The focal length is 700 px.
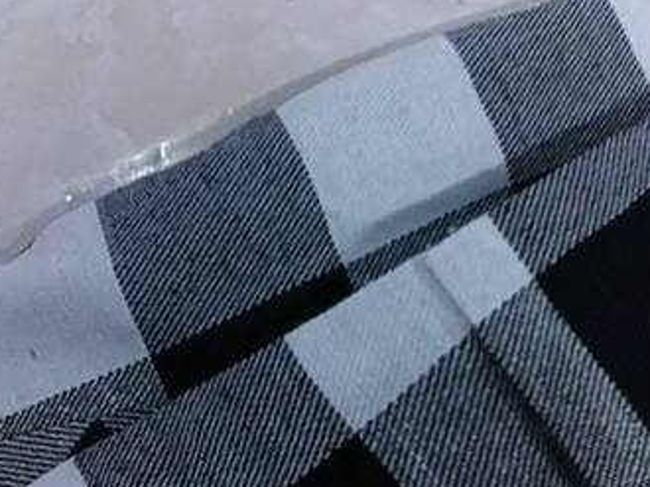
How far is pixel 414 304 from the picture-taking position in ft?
0.346

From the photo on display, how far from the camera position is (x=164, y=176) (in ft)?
0.389

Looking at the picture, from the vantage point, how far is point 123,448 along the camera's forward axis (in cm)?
10.5

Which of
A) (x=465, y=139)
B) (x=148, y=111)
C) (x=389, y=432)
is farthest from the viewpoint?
(x=148, y=111)

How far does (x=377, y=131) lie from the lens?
0.394ft

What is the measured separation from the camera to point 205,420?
0.104 metres

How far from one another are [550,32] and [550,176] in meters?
0.034

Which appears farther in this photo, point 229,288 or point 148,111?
point 148,111

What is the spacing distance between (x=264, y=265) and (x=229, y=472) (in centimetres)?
3.3

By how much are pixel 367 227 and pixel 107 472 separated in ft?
0.192

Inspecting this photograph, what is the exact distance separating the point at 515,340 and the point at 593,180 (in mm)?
32

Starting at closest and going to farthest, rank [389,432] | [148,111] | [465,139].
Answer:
[389,432]
[465,139]
[148,111]

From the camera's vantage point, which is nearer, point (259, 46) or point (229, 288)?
point (229, 288)

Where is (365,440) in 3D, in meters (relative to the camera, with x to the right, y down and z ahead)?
(0.006, 0.029, 0.099)

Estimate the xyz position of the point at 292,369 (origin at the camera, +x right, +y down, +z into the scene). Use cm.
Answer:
(-0.5, 1.9, 10.5)

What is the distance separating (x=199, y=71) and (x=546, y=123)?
0.235 feet

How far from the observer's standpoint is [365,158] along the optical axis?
0.119 metres

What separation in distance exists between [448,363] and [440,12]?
8.3 centimetres

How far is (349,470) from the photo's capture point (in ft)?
0.321

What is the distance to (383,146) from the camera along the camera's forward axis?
11.9 centimetres

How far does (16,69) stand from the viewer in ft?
0.476

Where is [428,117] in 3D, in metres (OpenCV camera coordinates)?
(0.018, -0.022, 0.121)

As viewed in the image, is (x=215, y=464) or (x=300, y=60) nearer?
(x=215, y=464)
